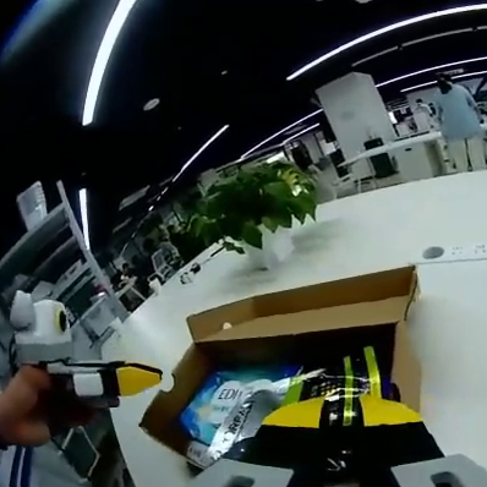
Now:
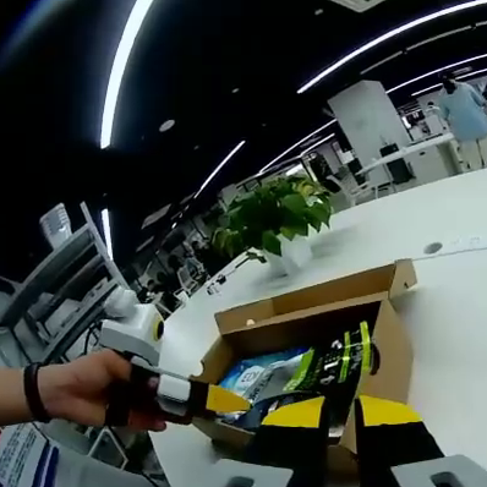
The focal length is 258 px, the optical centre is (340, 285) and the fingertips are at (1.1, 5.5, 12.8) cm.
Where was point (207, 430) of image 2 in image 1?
[181, 451]
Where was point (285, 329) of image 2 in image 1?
[269, 342]
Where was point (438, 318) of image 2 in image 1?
[446, 332]
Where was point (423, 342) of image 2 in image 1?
[431, 357]
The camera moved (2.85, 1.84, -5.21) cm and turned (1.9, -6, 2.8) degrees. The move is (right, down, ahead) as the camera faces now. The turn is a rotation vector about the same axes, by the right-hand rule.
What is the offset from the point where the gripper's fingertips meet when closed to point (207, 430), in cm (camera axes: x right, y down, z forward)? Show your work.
In image 1: (181, 451)
Lens distortion: too large to triangulate
Depth by eye ≈ 26.6 cm
Right of the camera ≈ -17.4 cm
Down from the camera ≈ 18.9 cm
From the fingertips = (right, down, depth) - fingertips = (-17.4, 18.9, 26.6) - (1.1, 5.5, 12.8) = (-18.5, 13.4, 13.8) cm
If I closed now, would that point be between the fingertips? no
